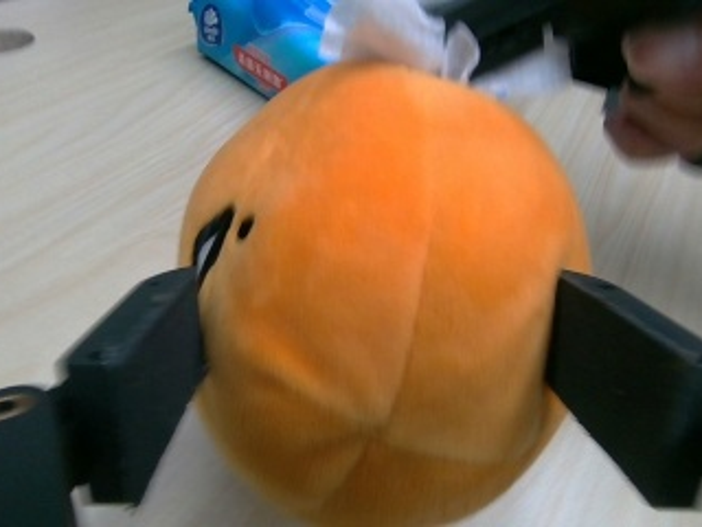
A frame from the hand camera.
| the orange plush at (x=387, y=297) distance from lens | 3 inches |
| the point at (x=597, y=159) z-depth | 13 inches |
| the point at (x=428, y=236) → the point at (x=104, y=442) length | 2 inches |
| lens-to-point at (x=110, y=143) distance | 11 inches |
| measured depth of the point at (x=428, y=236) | 3 inches |
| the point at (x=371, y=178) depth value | 3 inches |
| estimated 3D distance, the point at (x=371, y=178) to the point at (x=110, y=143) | 10 inches |
